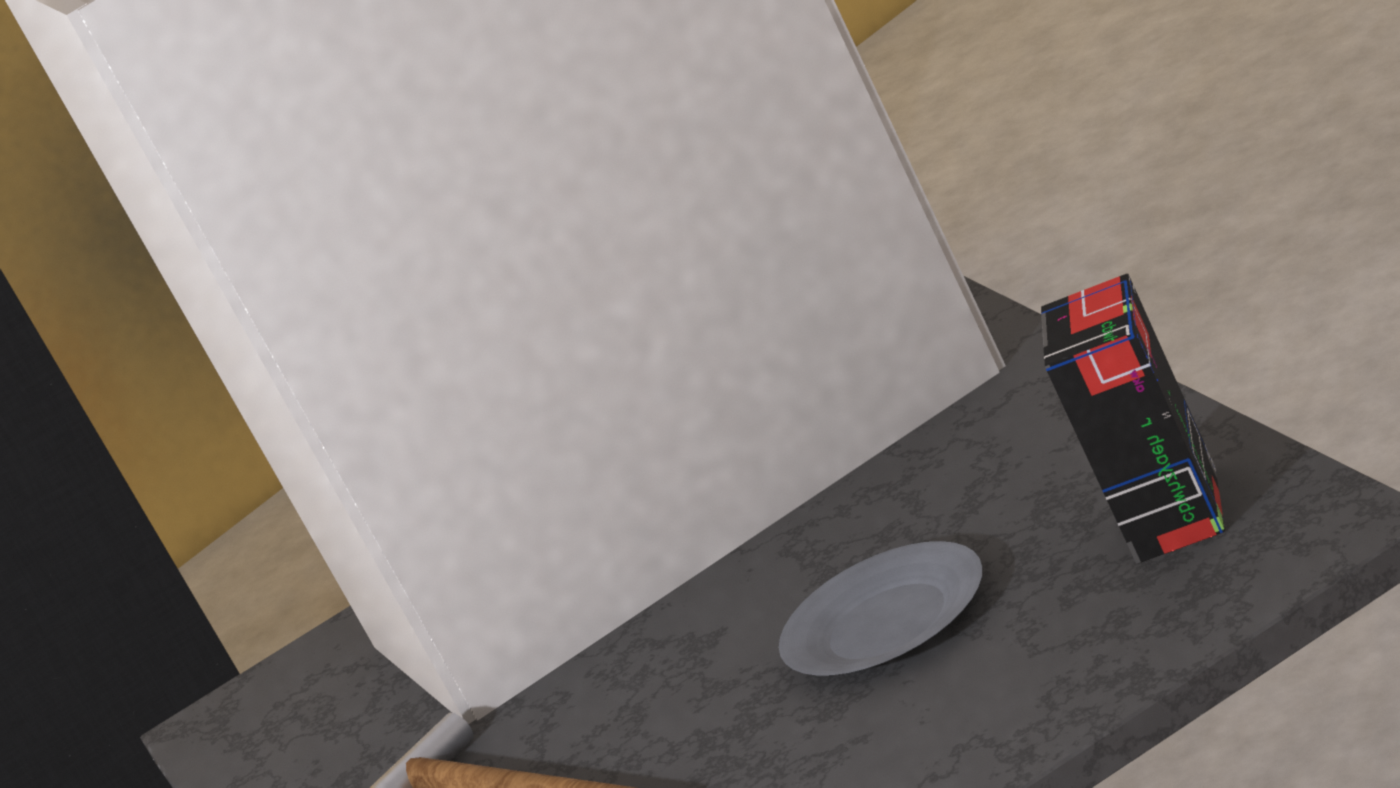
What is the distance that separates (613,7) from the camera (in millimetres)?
2704

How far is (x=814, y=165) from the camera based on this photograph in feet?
9.184

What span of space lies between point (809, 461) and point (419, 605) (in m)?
0.329

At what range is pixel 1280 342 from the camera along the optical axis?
4.416 meters

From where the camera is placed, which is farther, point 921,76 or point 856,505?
point 921,76

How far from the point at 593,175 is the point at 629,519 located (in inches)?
10.53

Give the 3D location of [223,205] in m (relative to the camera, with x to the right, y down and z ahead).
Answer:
(-0.337, -0.133, 2.615)

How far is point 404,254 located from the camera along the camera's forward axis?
267.9cm

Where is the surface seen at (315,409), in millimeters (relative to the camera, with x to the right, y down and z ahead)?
(-278, 11, 2677)

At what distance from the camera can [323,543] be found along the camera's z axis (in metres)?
2.895

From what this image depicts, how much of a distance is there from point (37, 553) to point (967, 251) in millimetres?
1481

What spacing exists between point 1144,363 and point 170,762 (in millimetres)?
920

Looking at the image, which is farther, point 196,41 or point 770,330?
point 770,330

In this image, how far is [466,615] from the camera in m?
2.762

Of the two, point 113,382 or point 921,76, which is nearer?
point 113,382

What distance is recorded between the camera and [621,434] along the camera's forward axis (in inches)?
109.52

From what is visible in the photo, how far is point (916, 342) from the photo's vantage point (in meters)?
2.869
